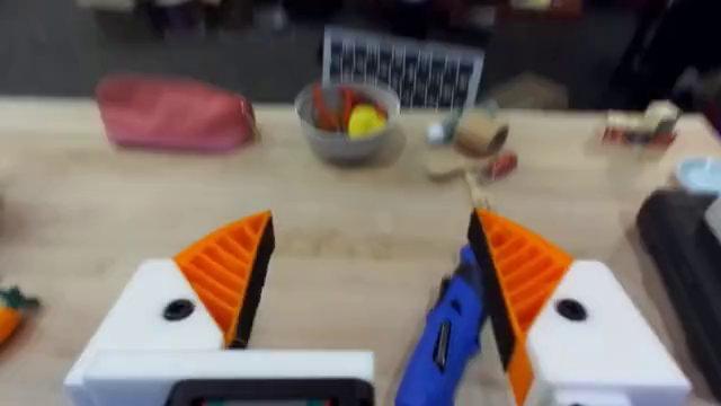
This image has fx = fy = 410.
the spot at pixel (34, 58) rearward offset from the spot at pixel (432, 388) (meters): 2.5
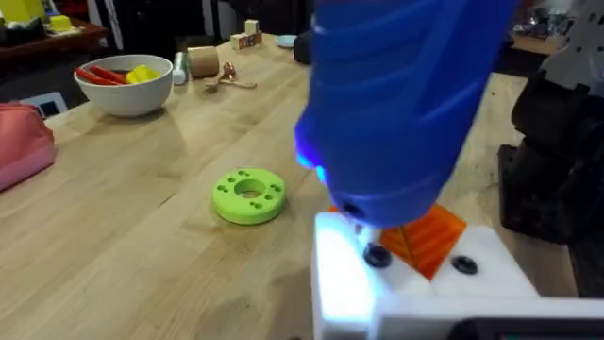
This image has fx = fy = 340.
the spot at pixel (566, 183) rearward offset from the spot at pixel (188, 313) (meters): 0.1
